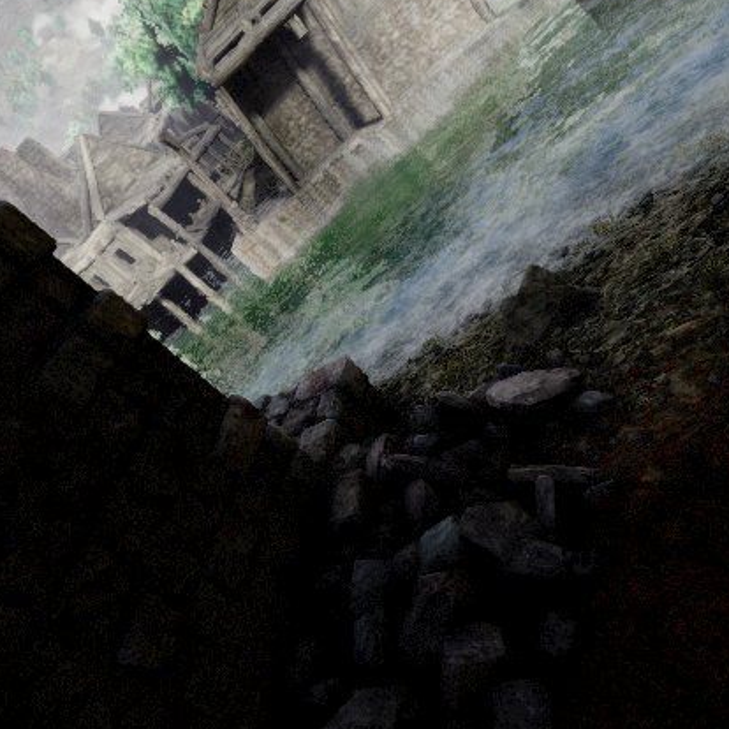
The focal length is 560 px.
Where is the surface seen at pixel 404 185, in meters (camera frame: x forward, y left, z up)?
(20.13, -1.46, 6.07)

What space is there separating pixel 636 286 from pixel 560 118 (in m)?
10.0

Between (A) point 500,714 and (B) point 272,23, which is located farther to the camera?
(B) point 272,23

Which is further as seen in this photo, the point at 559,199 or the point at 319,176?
the point at 319,176

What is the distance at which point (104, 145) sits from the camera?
104ft

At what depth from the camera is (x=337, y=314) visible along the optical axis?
16024mm

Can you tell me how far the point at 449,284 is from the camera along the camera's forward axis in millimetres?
11551

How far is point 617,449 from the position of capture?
4.06 meters

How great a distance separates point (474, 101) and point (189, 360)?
15.4m

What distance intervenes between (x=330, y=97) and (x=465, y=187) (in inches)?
452

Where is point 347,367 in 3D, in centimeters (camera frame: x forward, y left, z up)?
(749, 19, -6)

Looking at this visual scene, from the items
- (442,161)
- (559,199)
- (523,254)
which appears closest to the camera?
(523,254)

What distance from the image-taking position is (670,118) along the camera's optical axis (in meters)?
10.1

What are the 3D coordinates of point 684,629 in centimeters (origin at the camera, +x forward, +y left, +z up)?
(266, -166, -137)

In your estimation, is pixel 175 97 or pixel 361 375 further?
pixel 175 97

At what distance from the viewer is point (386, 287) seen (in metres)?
14.6

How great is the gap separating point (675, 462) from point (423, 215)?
14063 mm

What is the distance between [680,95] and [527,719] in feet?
38.0

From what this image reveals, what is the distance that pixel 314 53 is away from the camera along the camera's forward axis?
942 inches

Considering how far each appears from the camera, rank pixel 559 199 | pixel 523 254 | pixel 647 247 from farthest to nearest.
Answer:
pixel 559 199, pixel 523 254, pixel 647 247

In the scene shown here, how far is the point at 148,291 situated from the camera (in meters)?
27.8

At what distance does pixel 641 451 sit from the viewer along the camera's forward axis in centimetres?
392

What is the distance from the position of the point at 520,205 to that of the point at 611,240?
4.95 metres
